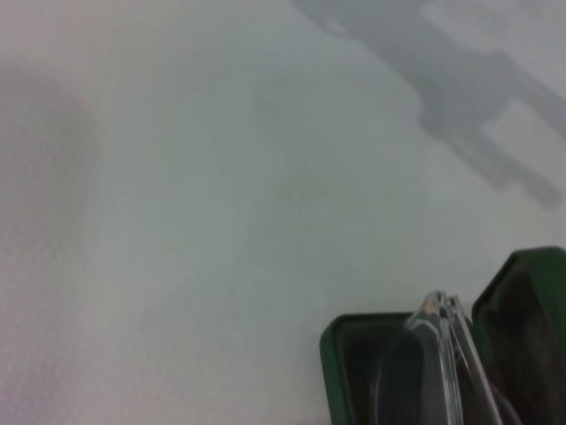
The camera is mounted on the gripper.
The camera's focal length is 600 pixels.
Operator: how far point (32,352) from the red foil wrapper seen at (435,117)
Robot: I can't find the red foil wrapper in this picture.
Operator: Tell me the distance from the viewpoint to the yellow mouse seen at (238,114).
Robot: I can't tell, because I don't see any yellow mouse.
Operator: What's the distance to point (45,160) from the camera position?
Robot: 9.9in
